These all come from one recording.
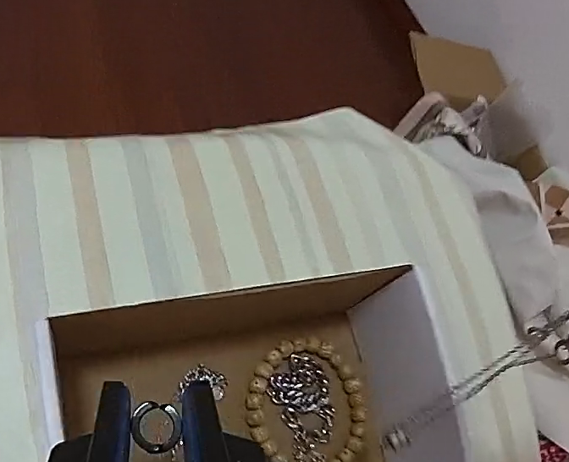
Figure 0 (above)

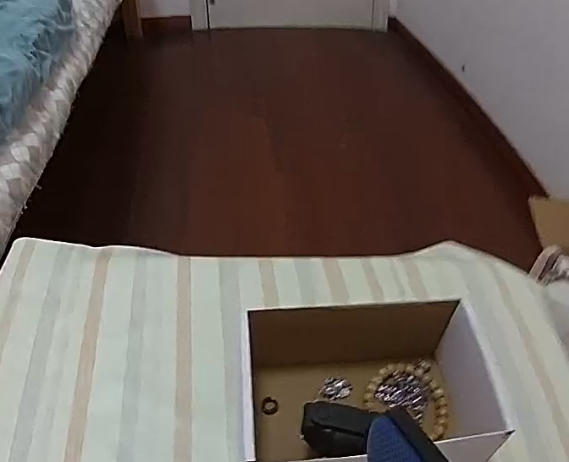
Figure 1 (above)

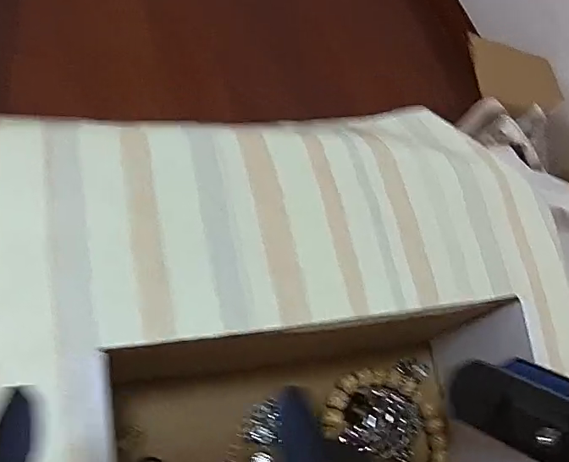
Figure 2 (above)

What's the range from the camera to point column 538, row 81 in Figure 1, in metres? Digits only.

1.296

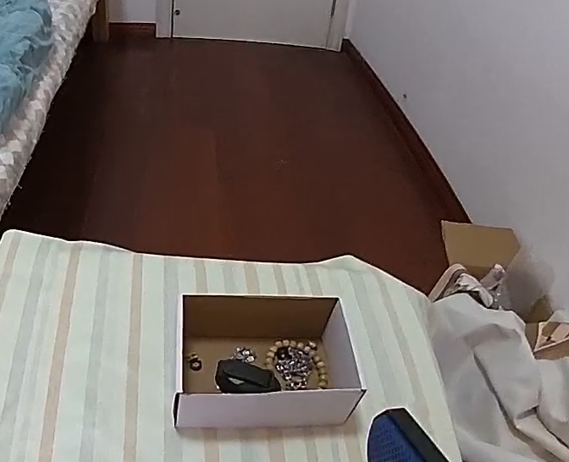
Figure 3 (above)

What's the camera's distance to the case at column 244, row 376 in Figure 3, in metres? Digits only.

0.487

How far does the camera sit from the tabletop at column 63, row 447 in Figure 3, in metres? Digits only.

0.437

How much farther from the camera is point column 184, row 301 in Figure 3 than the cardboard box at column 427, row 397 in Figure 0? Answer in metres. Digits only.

0.286

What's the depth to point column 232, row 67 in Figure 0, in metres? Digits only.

0.996

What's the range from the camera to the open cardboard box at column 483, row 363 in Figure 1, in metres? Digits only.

0.355

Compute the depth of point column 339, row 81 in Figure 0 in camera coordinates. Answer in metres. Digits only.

1.100

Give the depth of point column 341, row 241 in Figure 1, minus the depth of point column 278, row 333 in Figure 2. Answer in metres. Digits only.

1.057

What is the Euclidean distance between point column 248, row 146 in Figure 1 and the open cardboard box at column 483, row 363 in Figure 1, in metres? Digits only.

1.226

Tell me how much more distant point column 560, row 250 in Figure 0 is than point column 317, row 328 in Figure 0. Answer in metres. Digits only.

0.411

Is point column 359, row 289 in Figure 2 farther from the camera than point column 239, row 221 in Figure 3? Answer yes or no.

no

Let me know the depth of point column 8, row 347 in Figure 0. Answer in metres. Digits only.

0.227

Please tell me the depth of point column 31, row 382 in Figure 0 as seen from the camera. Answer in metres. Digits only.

0.225

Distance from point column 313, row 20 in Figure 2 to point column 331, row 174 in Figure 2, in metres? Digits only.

0.861

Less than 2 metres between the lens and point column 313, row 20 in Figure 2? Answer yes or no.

yes

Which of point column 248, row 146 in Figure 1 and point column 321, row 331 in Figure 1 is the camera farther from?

point column 248, row 146 in Figure 1

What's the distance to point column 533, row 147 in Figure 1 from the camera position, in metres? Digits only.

1.373

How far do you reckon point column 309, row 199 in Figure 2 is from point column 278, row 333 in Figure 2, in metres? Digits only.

0.123

